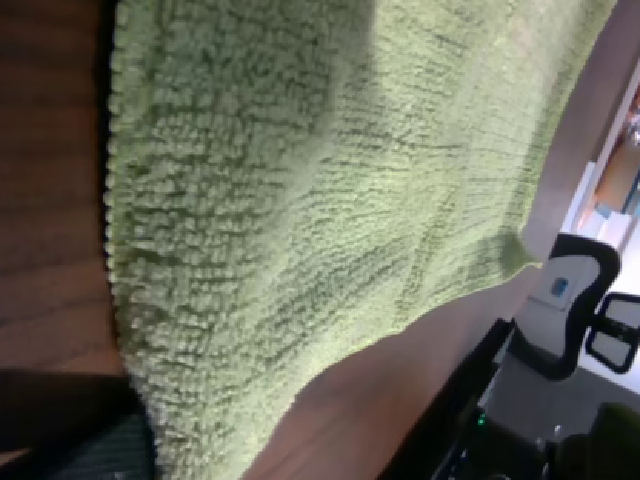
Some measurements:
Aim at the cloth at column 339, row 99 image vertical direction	up
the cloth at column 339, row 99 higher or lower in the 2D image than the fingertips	higher
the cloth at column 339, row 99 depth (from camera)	10 cm
